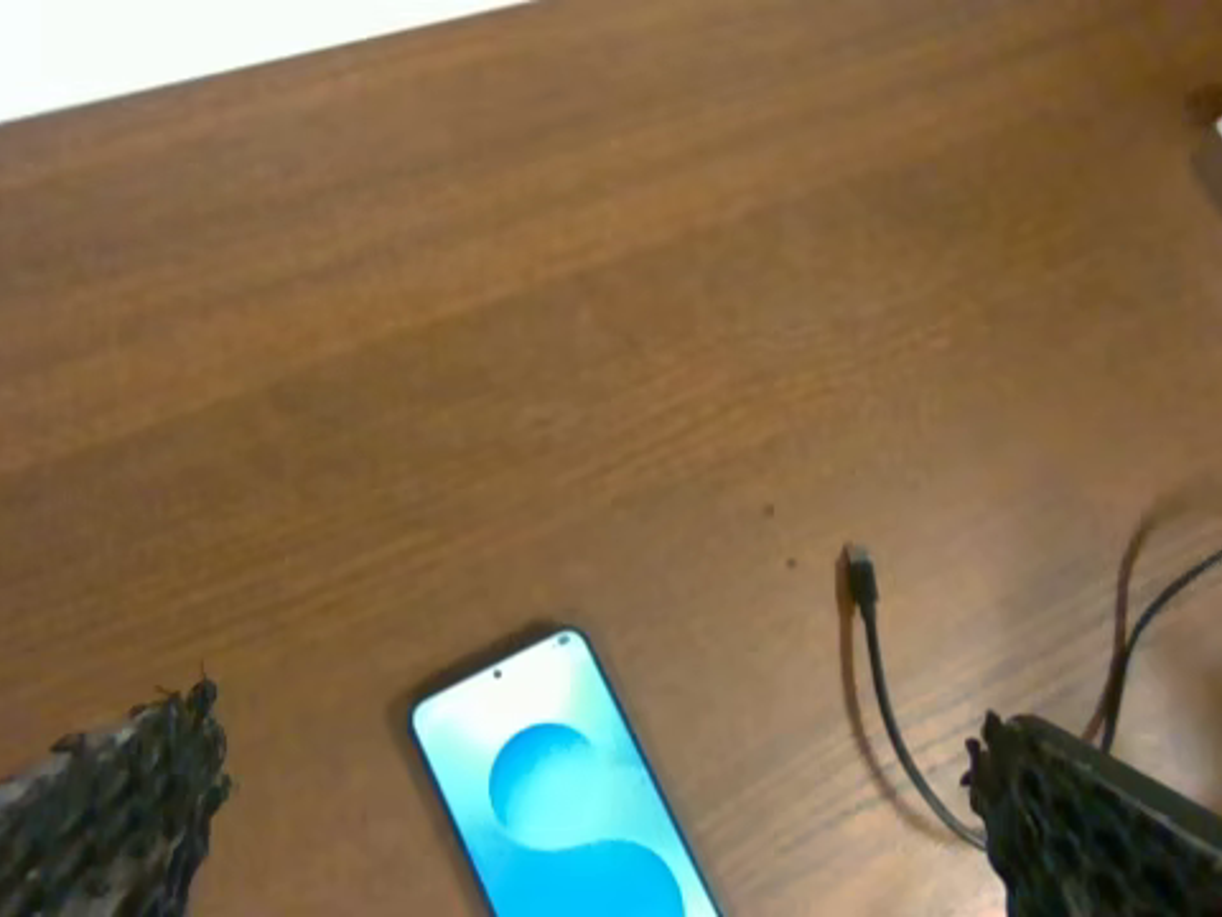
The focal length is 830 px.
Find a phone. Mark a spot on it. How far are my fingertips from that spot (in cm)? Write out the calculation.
Where the fingertips would meet: pixel (604, 753), depth ≈ 9.5 cm
Phone: pixel (551, 793), depth ≈ 30.7 cm
Forward = object depth − fingertip depth = 30.7 − 9.5 = 21.2 cm
Right of the fingertips ≈ -2.2 cm
Down from the fingertips ≈ 9.0 cm
Straight-line distance = √(forward² + right² + down²) = √(21.2² + (-2.2)² + 9.0²) = 23.1 cm
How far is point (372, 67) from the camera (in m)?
0.39
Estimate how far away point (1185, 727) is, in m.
0.38
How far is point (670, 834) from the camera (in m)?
0.31
